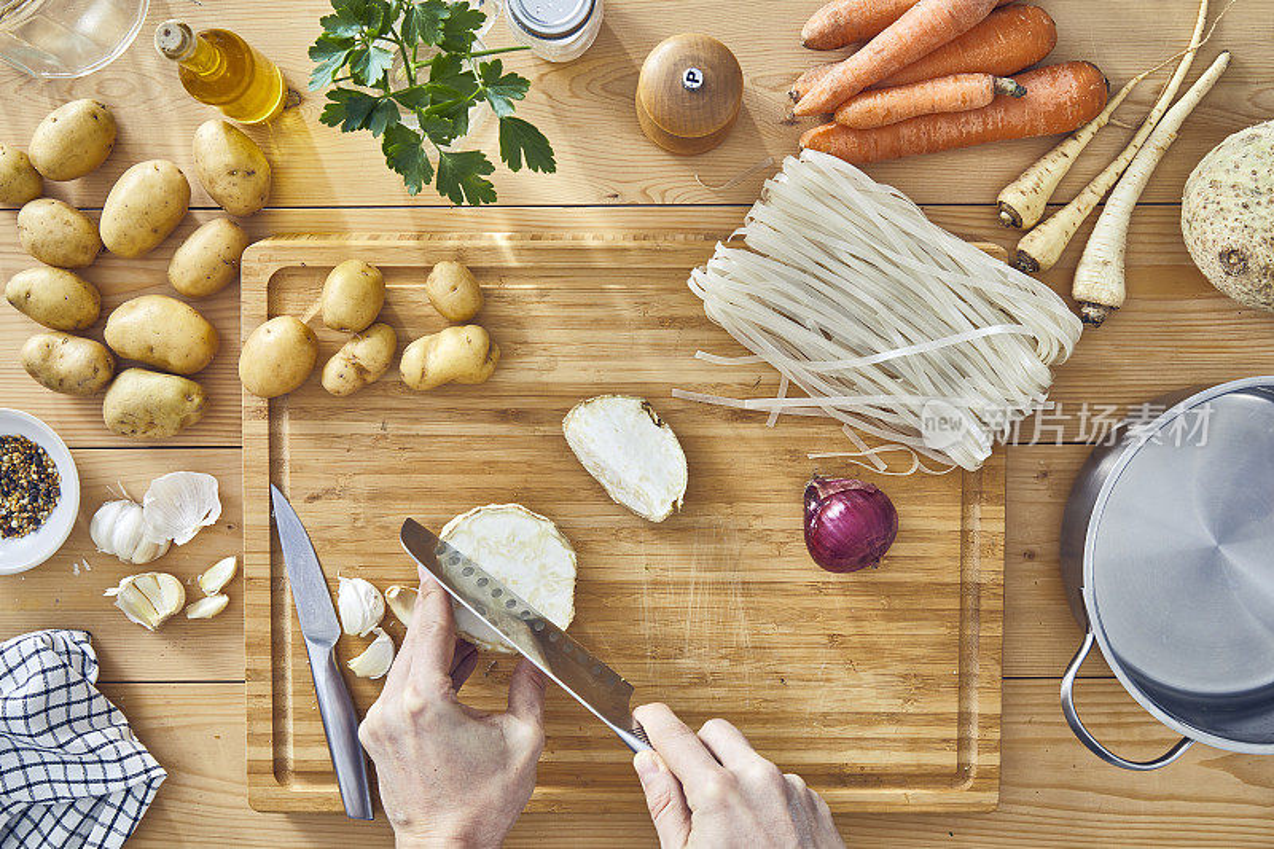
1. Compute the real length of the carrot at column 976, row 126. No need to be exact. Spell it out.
eighteen centimetres
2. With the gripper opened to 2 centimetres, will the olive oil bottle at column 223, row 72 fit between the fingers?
no
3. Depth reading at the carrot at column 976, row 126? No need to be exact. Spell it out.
sixty-six centimetres
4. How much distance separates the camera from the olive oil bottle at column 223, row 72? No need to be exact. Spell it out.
sixty-three centimetres
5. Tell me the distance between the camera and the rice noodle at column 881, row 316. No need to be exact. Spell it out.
sixty-six centimetres
